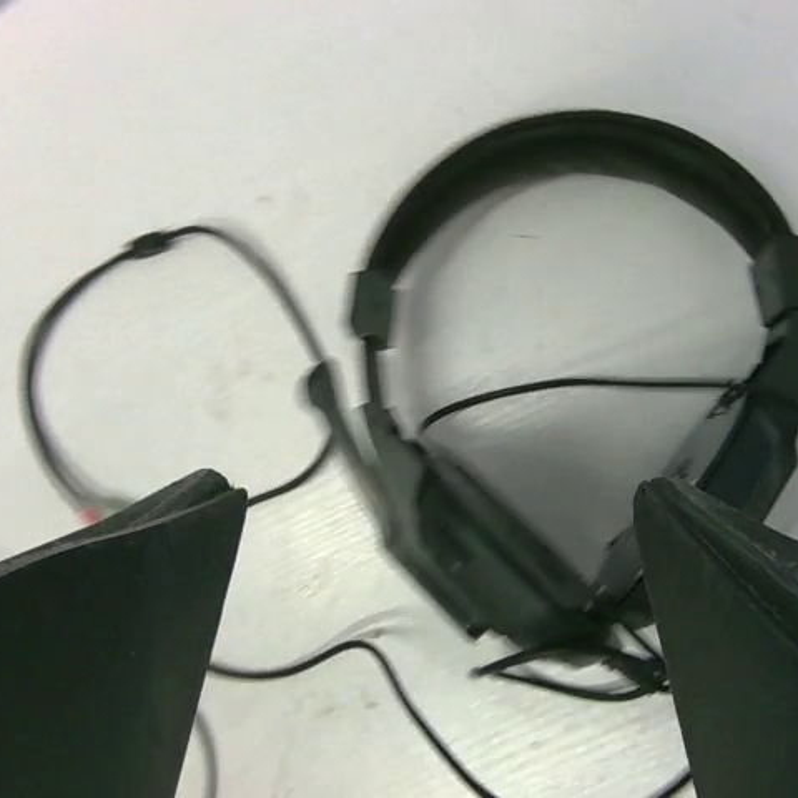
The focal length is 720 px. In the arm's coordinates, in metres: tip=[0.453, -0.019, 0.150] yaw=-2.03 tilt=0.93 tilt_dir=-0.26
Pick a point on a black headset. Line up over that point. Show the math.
Black headset: at (476, 556)
Spot straight below the gripper: (535, 452)
Error right in the picture ≈ -0.009 m
Error up in the picture ≈ -0.029 m
Picture right, in the arm's axes = (cos(yaw), sin(yaw)) = (cos(-2.03), sin(-2.03)) = (-0.443, -0.896)
Picture up, in the arm's axes = (-sin(yaw), cos(yaw)) = (0.896, -0.443)
Move = error right × picture right + error up × picture up = -0.009 × (-0.443, -0.896) + (-0.029) × (0.896, -0.443) = (-0.022, 0.021) m
Target = tip + move = (0.453, -0.019) + (-0.022, 0.021) = (0.431, 0.002) m
Length of the move = √((-0.022)² + 0.021²) = 0.030 m
Lined up before the move (within 0.02 m)? 0.030 ≥ 0.02, so no
